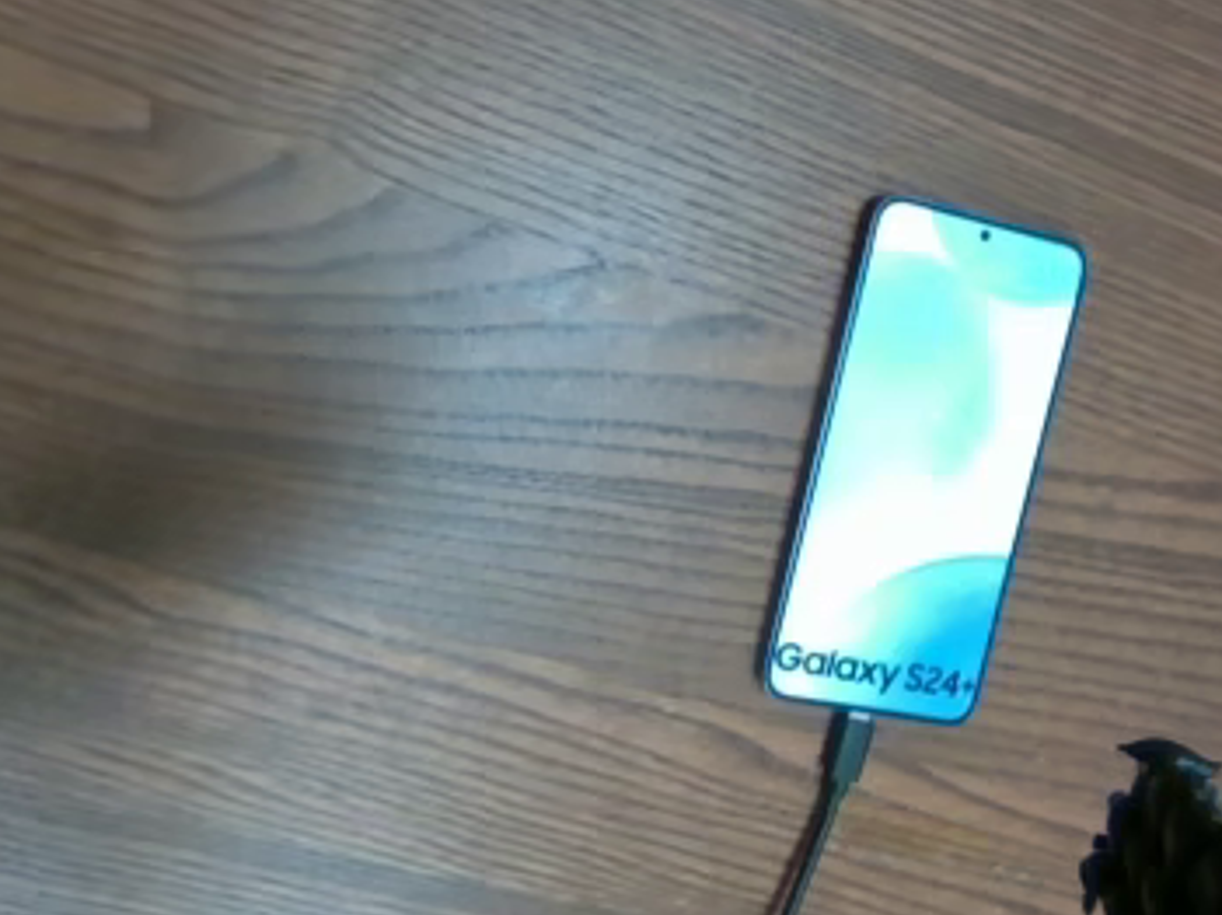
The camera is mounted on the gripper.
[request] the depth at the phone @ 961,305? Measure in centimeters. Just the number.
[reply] 34
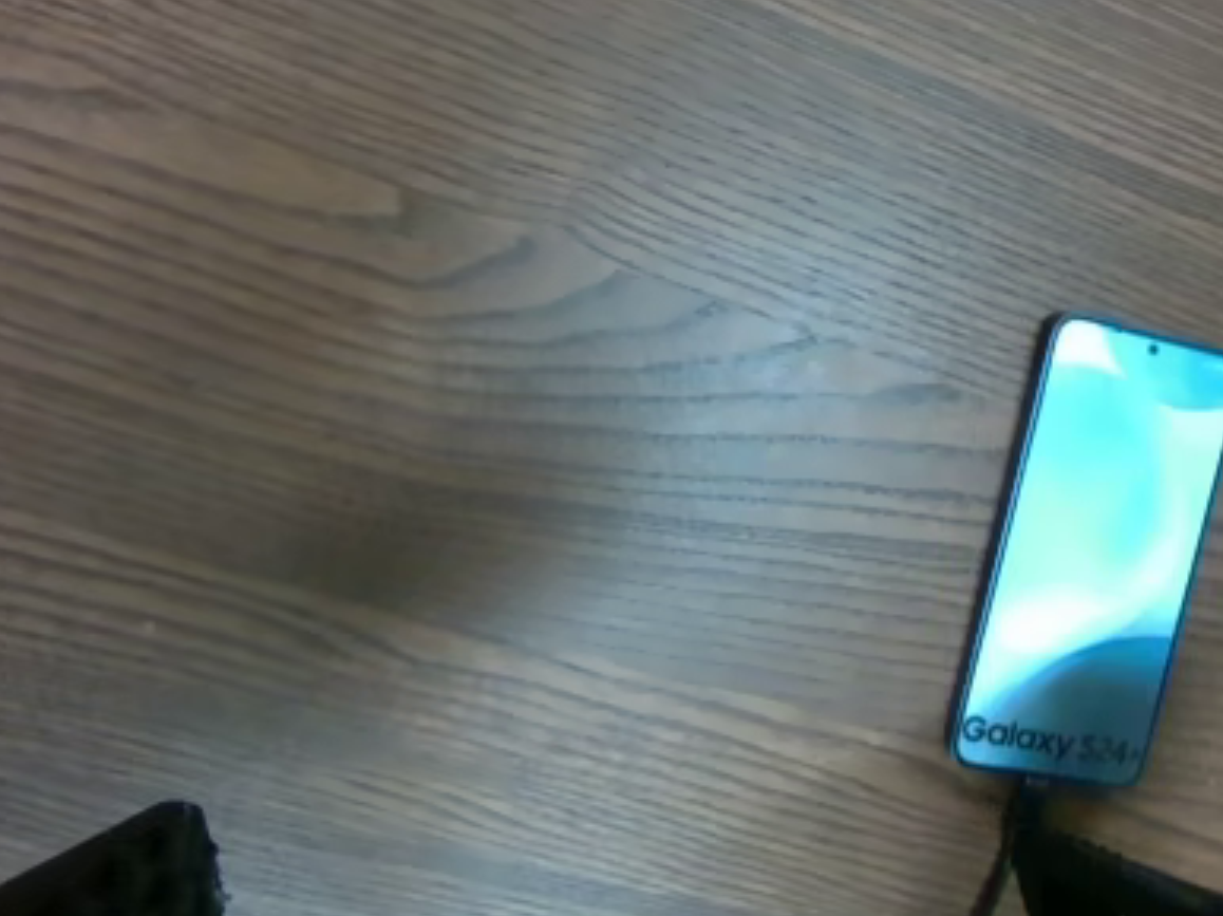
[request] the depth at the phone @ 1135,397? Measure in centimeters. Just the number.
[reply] 34
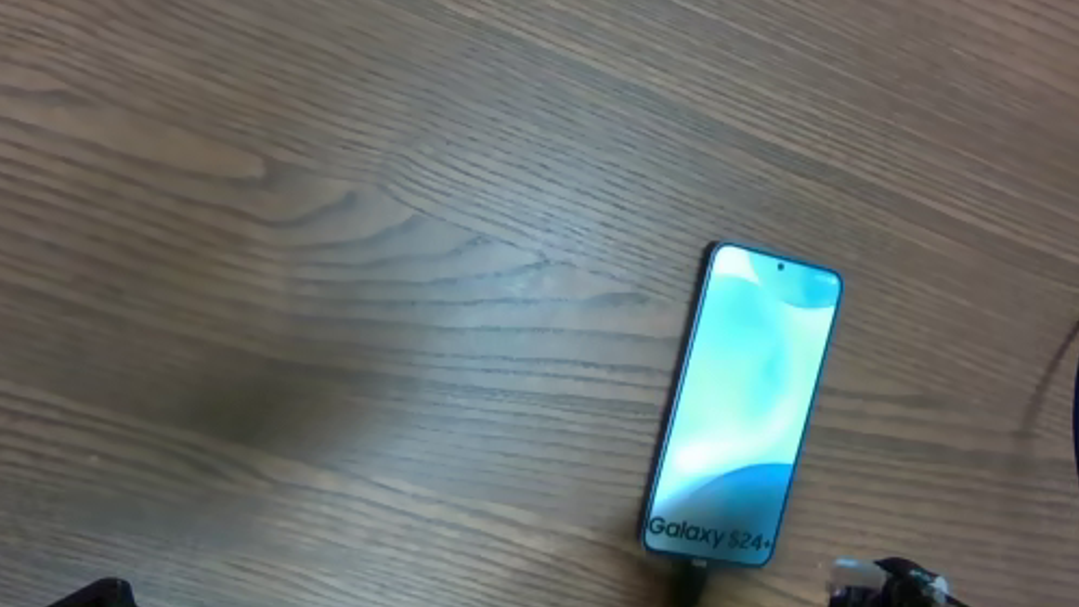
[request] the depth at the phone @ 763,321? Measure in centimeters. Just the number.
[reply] 35
